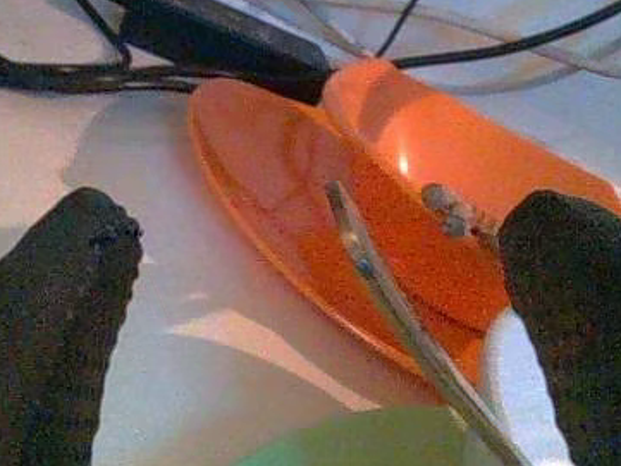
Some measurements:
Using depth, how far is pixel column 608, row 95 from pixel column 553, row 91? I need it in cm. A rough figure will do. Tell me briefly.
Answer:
Estimated: 4 centimeters.
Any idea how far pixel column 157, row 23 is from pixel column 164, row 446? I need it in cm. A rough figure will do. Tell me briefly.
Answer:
Best guess: 28 centimeters.
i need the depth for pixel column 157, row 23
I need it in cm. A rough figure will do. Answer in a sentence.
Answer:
It's 39 centimeters away.
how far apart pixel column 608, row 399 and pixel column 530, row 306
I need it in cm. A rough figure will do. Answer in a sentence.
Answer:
I'd say 2 centimeters.
